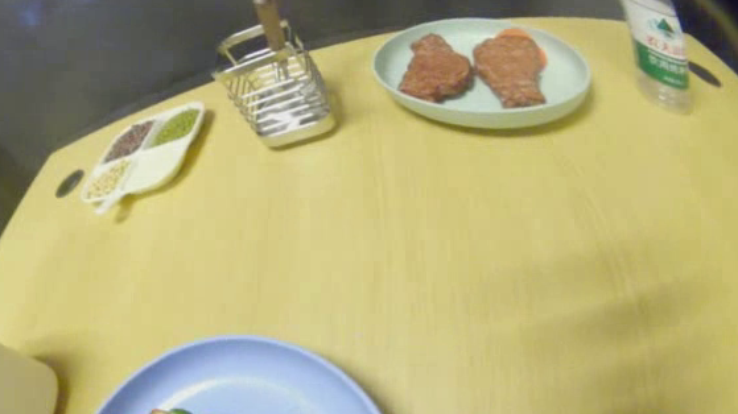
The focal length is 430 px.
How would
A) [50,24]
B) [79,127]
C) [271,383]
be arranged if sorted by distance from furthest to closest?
[79,127]
[50,24]
[271,383]

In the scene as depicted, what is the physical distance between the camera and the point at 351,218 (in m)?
0.319

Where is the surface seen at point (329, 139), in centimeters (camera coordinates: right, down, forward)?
(-3.2, -7.1, 39.5)

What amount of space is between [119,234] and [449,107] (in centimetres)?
34.0

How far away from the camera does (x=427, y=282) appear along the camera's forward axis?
0.870ft

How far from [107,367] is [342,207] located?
0.759ft

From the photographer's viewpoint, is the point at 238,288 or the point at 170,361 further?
the point at 238,288

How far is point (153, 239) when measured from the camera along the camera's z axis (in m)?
0.361

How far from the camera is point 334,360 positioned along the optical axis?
0.788 ft

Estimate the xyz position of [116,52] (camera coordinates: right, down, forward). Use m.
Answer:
(-0.351, -0.305, 0.561)

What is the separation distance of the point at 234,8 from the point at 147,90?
0.223 m

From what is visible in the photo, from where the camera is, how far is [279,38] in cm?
31.1

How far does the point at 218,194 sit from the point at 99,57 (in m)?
0.419

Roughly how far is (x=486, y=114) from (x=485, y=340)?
0.628 ft

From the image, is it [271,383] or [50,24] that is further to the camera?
[50,24]

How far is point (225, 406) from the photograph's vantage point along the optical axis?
0.698ft

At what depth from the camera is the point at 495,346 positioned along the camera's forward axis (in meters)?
0.225

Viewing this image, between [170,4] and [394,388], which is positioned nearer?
[394,388]

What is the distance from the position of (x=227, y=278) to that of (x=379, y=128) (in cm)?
20.1

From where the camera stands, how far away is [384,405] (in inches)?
8.37

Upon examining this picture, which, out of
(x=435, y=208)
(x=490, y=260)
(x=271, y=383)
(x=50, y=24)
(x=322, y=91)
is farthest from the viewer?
(x=50, y=24)

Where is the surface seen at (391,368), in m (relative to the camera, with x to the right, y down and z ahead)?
(0.017, 0.101, 0.229)

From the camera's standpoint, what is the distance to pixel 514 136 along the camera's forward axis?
0.340 metres
